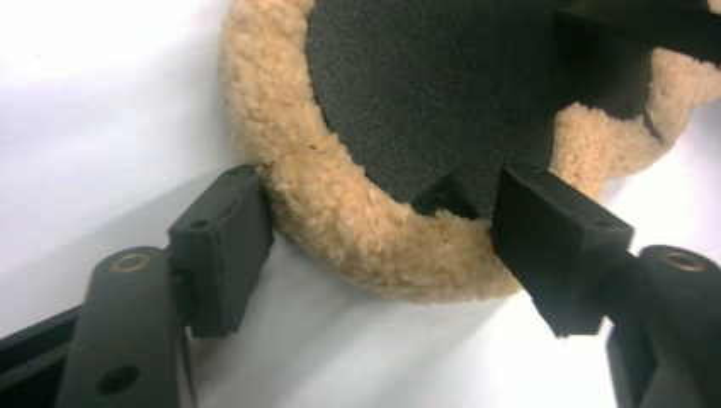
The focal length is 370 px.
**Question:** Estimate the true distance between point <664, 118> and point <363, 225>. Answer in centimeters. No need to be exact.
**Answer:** 15cm.

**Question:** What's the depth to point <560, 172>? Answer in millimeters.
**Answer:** 117mm.

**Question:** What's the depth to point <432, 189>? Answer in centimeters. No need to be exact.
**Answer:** 10cm.

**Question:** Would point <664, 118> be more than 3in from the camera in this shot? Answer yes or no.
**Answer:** Yes.

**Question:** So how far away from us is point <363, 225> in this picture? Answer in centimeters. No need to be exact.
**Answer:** 9cm.

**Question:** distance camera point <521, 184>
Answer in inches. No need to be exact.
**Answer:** 3in.

